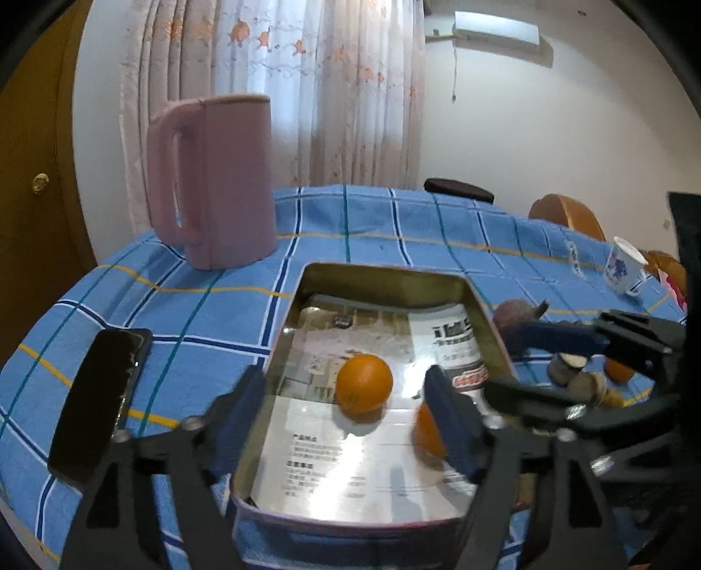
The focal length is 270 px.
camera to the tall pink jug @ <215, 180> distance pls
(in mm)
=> 253 millimetres
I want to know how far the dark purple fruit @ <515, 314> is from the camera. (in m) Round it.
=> 0.20 metres
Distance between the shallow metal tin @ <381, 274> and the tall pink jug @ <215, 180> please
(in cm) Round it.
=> 21 centimetres
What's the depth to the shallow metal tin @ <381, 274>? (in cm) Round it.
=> 24 centimetres
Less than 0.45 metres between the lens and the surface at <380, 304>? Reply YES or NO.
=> YES
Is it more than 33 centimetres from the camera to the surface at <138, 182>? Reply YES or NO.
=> YES
